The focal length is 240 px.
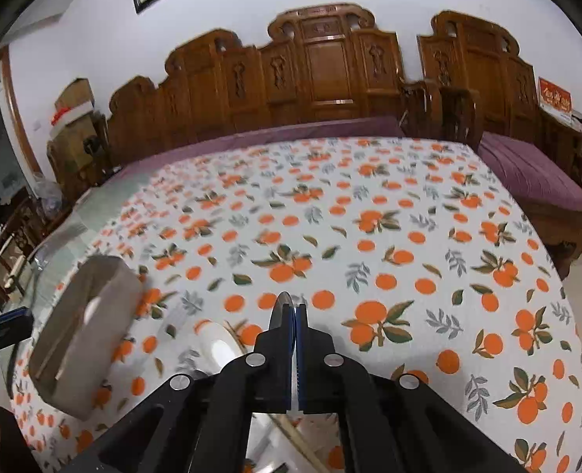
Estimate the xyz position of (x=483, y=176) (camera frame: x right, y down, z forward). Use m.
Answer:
(0.346, -0.116, 0.322)

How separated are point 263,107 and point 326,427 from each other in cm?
127.7

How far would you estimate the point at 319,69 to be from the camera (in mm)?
948

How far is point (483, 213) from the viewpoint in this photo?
0.252 m

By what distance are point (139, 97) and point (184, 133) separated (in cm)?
53.6

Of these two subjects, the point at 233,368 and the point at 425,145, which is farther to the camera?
the point at 425,145

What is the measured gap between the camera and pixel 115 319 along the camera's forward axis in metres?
0.207

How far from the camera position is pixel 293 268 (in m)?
0.248

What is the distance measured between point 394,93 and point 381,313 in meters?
1.094

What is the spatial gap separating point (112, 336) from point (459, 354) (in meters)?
0.342

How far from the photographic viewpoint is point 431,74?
2.608ft

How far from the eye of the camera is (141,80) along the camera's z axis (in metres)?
1.174

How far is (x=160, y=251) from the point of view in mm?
323

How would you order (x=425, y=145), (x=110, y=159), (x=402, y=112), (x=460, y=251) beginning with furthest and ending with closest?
1. (x=110, y=159)
2. (x=402, y=112)
3. (x=425, y=145)
4. (x=460, y=251)

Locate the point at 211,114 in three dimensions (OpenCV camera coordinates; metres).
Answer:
(-0.447, -0.700, 1.199)

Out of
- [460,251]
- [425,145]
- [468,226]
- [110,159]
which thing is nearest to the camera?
[460,251]

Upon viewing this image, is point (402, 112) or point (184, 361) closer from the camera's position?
point (184, 361)

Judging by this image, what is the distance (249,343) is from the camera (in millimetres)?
191

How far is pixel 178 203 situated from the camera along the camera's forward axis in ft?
1.410

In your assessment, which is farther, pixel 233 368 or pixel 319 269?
pixel 319 269

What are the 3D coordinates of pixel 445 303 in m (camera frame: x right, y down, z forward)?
(0.139, 0.058, 0.178)

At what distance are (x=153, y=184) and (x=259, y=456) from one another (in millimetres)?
649

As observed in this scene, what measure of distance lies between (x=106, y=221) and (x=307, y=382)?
0.644 metres
